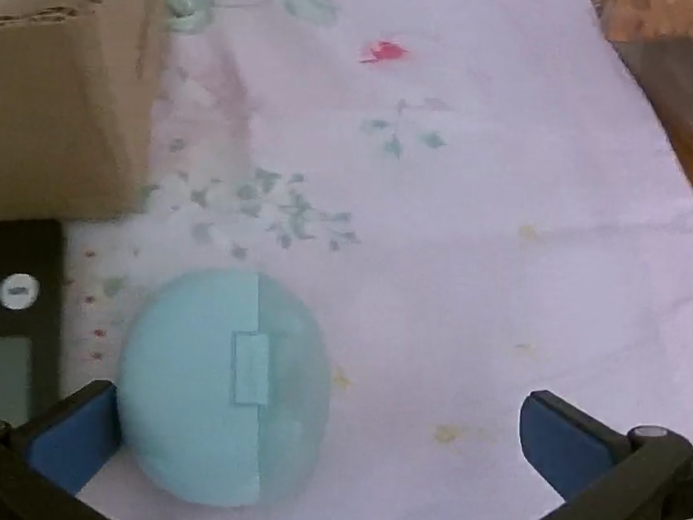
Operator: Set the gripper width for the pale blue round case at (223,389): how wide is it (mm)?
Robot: 45 mm
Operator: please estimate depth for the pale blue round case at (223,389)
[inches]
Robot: 4.8 in
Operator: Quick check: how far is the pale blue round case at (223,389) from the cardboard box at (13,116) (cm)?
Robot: 7.6 cm
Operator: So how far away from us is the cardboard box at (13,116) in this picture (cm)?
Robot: 12.4 cm
